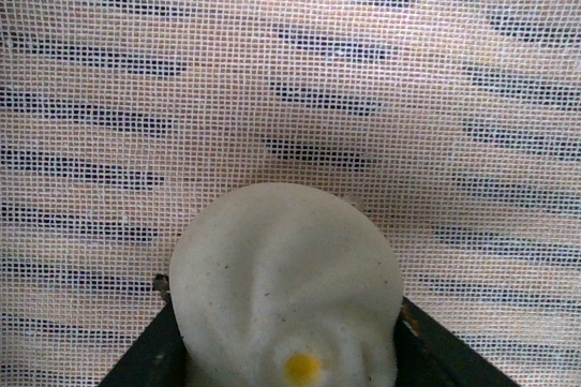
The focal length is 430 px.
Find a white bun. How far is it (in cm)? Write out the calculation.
Position in the image: (286, 316)
Edges: (177, 322), (395, 322)
Span in the image = 395 - 177 = 218 px
Actual span ≈ 4.0 cm
Distance from the camera = focal length * actual span / span in the image = 430 * 4.0 / 218 = 7.9 cm
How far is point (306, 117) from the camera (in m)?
0.106
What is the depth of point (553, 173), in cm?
11.1
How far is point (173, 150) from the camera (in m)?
0.105
